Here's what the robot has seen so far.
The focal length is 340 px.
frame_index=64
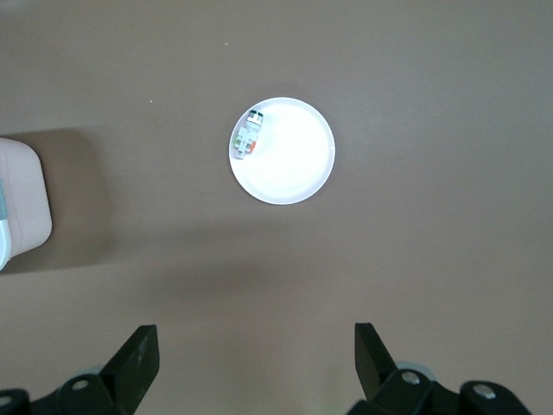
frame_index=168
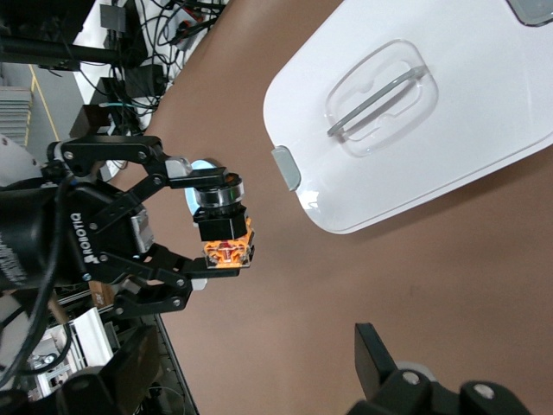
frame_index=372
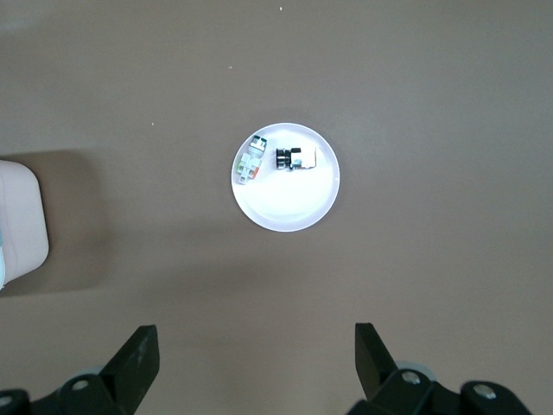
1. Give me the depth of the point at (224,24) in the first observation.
It's about 57.3 centimeters away.
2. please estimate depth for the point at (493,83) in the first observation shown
It's 57.2 centimeters away.
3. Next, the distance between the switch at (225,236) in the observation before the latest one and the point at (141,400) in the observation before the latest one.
approx 13.4 centimeters
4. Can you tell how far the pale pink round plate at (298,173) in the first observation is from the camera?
Maybe 59.9 centimeters.
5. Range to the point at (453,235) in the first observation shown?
I'd estimate 60.6 centimeters.
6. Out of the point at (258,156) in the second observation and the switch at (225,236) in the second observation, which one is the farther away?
Looks like the point at (258,156) in the second observation.
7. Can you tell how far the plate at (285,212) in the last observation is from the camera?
Close to 58.9 centimeters.
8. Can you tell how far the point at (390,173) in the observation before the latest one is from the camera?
The point at (390,173) in the observation before the latest one sits about 37.0 centimeters away.
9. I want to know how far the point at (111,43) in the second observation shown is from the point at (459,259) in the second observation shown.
Looks like 109.2 centimeters.
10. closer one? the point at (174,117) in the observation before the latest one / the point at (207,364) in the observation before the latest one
I'd say the point at (174,117) in the observation before the latest one.
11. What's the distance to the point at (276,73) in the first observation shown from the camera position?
Estimated at 58.1 centimeters.
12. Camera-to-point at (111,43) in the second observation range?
About 100.4 centimeters from the camera.
